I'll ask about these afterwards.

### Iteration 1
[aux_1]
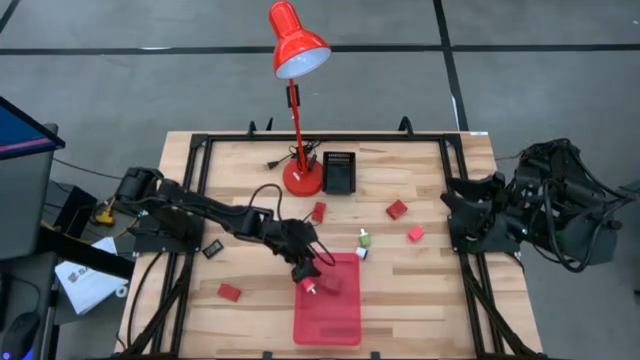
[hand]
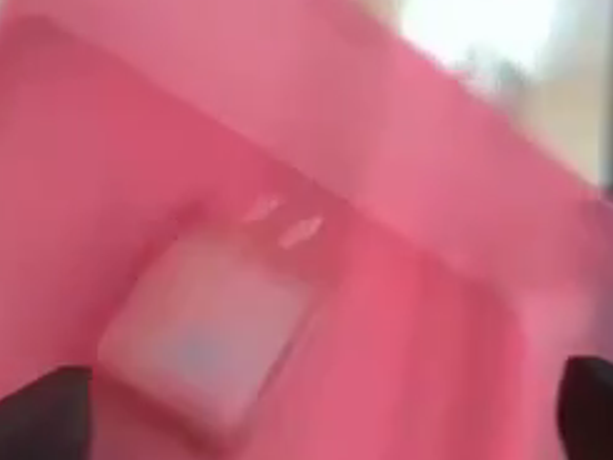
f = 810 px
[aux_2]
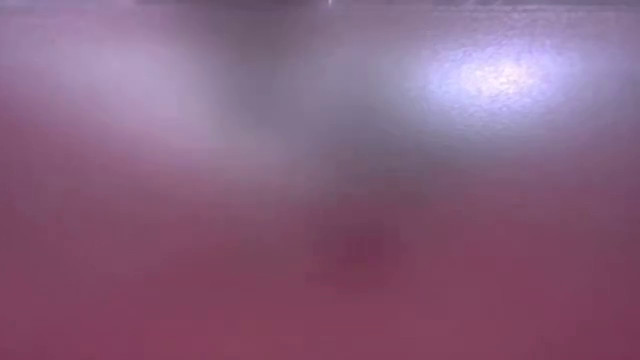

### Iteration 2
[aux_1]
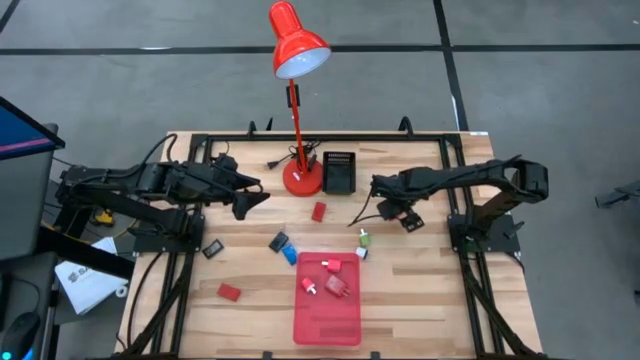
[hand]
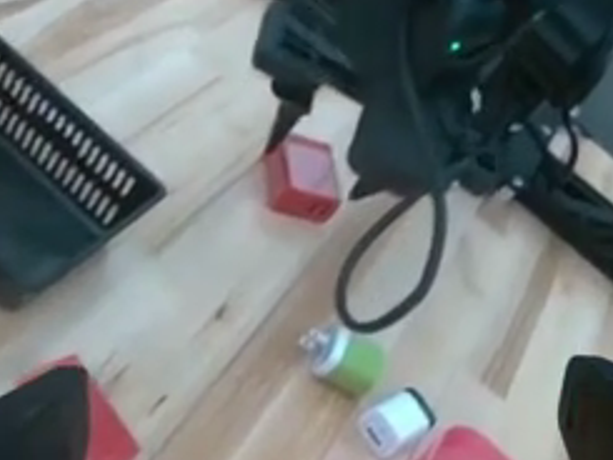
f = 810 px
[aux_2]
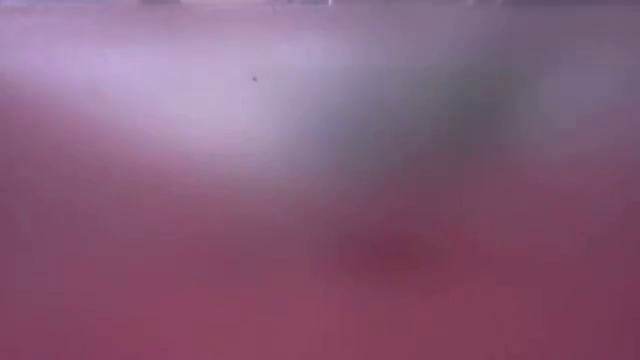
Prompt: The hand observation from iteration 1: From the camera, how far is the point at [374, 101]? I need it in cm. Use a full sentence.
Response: Seen from the camera, the point at [374, 101] lies at a depth of 24.8cm.

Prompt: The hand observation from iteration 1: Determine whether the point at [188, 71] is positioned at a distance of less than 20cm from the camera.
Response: No.

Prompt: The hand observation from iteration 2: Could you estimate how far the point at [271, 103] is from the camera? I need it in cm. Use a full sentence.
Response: The photo places the point at [271, 103] at a depth of 65.4cm.

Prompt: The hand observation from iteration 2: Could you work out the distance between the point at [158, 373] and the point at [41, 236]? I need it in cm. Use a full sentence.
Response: The estimated distance from the point at [41, 236] to the point at [158, 373] is 10.6cm.

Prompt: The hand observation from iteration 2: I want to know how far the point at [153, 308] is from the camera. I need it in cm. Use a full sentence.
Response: In camera coordinates, the point at [153, 308] has a depth of 47.8cm.

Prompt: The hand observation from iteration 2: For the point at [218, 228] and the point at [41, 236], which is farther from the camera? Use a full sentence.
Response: Of the point at [218, 228] and the point at [41, 236], the one sitting further away is the point at [218, 228].

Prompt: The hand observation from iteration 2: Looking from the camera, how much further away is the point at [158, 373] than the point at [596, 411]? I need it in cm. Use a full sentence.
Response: Seen from the camera, the point at [158, 373] lies further off than the point at [596, 411] by about 35.5cm.

